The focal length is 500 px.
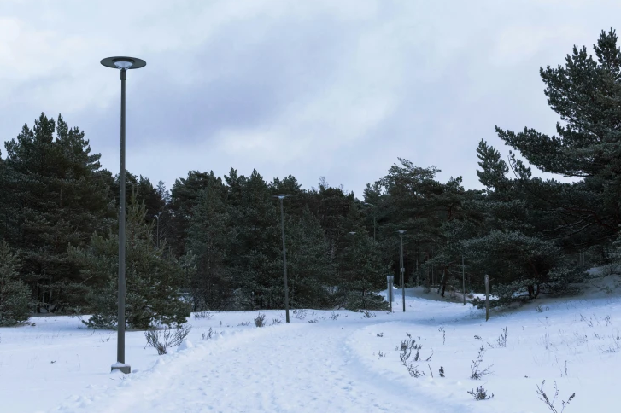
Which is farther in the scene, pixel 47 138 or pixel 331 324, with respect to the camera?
pixel 47 138

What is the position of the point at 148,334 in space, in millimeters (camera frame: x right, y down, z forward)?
(-5008, 3940, 15346)

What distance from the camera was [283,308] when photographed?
45.6 m

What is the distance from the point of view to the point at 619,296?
20.2 meters

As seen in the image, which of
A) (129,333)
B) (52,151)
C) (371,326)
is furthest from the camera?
(52,151)

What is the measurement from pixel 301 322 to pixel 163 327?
29.1 feet

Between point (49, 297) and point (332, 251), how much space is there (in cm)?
3664

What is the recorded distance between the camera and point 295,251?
4430 cm

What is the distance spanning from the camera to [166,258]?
2389 cm

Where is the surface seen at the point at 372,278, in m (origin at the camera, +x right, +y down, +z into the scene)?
(6.00, 6.95, 48.12)

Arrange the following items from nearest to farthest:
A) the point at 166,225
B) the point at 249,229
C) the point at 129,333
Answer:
the point at 129,333 → the point at 249,229 → the point at 166,225

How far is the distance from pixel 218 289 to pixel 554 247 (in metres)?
32.8

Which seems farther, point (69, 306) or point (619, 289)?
point (69, 306)

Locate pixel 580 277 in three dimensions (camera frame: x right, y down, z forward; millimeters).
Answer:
(12391, 3277, 23034)

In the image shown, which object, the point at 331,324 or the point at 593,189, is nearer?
the point at 593,189

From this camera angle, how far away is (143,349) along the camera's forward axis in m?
14.6

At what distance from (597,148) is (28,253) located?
34.4 m

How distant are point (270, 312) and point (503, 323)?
20.1m

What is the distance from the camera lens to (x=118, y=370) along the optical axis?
986 cm

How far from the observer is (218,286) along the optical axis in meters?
47.7

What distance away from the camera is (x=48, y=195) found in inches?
1409

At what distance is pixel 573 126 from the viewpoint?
24.5 metres

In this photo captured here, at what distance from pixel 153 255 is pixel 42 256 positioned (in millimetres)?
15446
